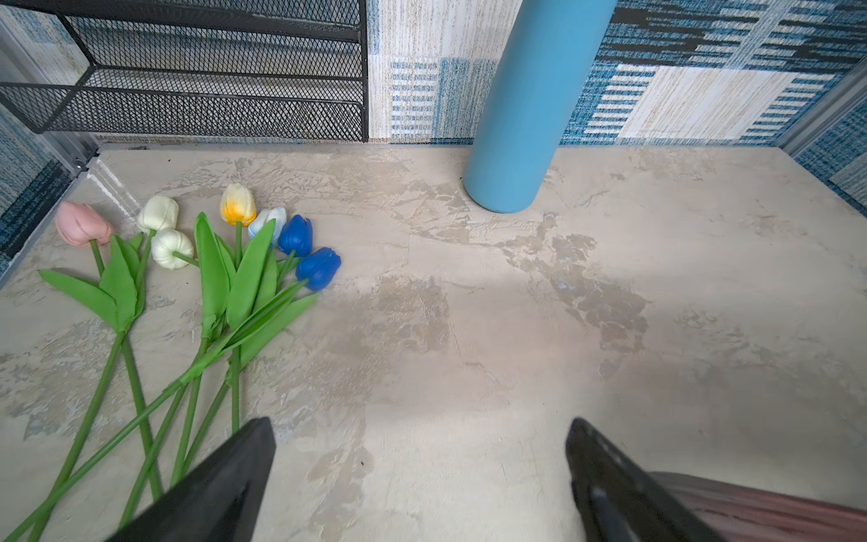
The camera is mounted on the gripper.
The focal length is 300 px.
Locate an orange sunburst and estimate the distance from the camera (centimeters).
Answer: not found
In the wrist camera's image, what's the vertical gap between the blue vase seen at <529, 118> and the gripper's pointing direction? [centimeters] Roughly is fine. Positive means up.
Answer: 7
